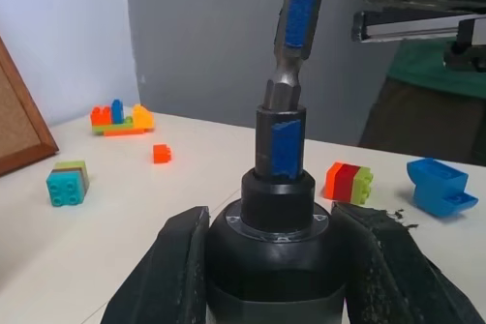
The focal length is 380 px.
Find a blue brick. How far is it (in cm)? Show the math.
Position in the image: (66, 185)
Edges: (64, 171), (67, 205)
Apparent size = √((67 - 64)² + (205 - 171)²) = 34 px
Physical size ≈ 3.6 cm
Distance = focal length · physical size / apparent size = 380 · 3.6 / 34 = 40.2 cm
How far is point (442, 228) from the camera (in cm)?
34.7
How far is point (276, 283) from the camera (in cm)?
7.7
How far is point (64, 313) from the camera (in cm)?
26.6
